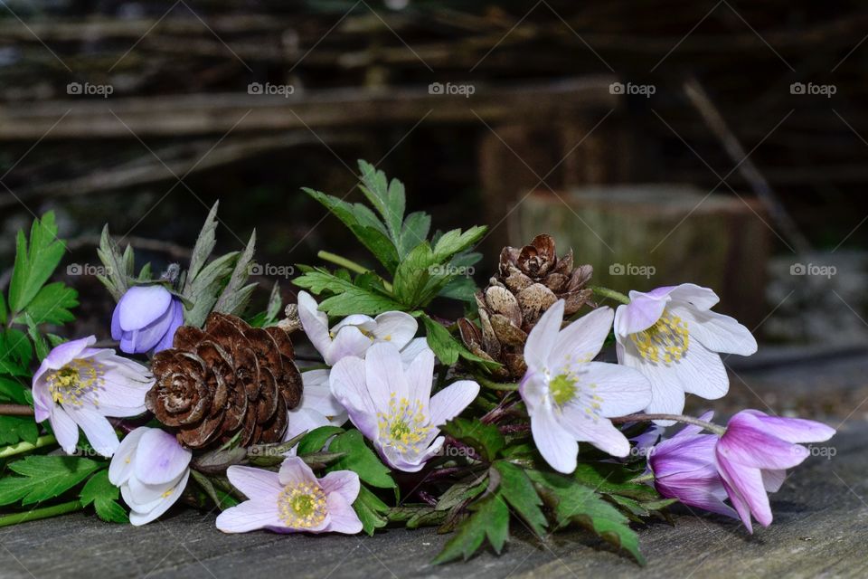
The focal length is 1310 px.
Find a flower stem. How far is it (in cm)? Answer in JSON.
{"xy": [672, 417], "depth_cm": 26.0}
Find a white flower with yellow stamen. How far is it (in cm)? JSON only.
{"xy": [577, 388], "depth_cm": 26.1}
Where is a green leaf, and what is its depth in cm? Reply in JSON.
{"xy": [586, 510], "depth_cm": 25.3}
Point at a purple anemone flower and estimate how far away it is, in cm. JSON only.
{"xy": [293, 501], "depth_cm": 26.6}
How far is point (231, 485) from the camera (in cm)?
27.0
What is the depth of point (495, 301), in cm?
26.6
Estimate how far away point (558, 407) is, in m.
0.258
